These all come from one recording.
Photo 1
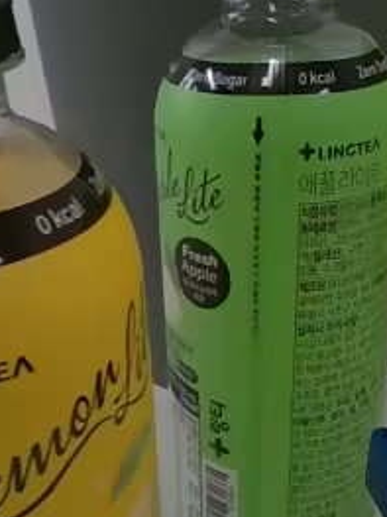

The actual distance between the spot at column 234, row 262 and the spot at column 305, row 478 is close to 68 millimeters.
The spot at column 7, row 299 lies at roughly 99 millimeters from the camera.
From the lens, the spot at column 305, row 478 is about 218 millimeters away.
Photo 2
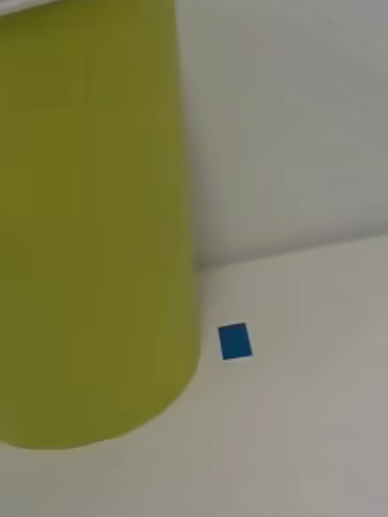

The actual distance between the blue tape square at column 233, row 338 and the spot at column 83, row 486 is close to 146 millimeters.
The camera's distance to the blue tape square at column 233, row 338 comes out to 442 millimeters.
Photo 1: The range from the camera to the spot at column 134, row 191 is 304 millimeters.
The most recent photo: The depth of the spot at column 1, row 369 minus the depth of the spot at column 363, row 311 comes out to -104 millimeters.
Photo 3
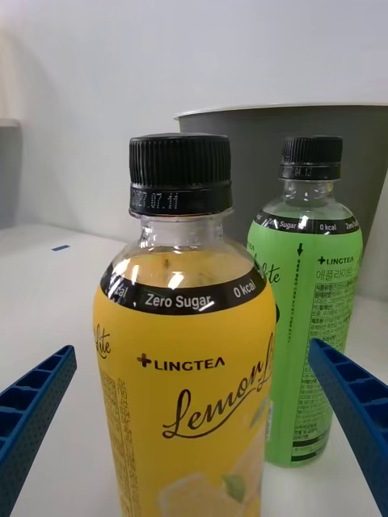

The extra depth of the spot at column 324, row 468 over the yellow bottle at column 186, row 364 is 114 millimeters.
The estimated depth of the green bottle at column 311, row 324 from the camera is 167 millimeters.
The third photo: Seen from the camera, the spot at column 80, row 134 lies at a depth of 656 millimeters.
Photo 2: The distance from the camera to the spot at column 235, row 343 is 436 millimeters.
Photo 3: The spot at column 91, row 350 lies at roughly 333 millimeters from the camera.
